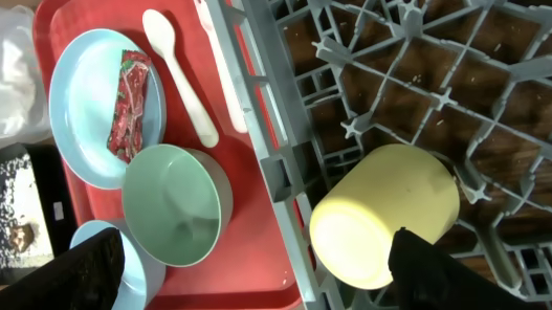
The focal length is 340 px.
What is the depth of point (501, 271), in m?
0.189
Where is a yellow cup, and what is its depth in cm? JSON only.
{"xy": [384, 216], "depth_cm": 18.6}
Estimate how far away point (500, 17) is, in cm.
23.9
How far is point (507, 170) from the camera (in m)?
0.244
